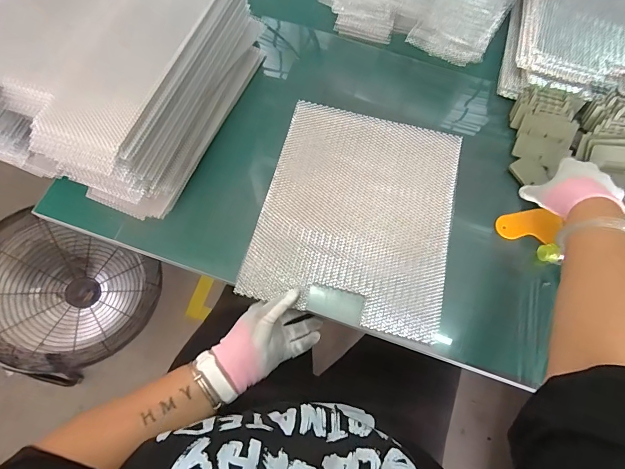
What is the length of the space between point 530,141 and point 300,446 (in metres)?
0.57

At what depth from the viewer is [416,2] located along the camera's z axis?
56.3 centimetres

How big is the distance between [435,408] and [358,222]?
1.131ft

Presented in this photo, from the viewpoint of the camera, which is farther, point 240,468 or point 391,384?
point 391,384

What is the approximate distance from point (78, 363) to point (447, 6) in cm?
115.6

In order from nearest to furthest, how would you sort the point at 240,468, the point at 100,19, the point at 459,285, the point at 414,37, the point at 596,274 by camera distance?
the point at 240,468
the point at 596,274
the point at 100,19
the point at 414,37
the point at 459,285

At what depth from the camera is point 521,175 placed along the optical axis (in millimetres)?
562

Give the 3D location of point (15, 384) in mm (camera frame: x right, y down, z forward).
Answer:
(-1345, 678, 1614)

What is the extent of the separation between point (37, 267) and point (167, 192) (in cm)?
59.6

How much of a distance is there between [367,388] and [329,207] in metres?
0.35

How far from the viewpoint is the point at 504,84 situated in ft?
2.04

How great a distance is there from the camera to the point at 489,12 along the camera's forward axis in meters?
0.53

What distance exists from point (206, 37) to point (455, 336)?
0.60m

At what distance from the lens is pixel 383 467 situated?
281 millimetres

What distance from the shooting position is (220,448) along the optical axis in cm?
26.6

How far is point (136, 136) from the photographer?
0.40 meters

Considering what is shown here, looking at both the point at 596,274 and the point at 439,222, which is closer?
the point at 596,274

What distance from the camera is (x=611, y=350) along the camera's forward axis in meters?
0.32

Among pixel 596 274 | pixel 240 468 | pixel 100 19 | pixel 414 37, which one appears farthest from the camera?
pixel 414 37

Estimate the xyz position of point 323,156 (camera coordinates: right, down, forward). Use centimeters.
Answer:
(1.8, -12.3, 56.2)

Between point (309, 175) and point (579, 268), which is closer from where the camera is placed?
point (579, 268)

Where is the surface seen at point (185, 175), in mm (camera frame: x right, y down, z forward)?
(-184, -86, 516)

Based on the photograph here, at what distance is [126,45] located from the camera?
439mm
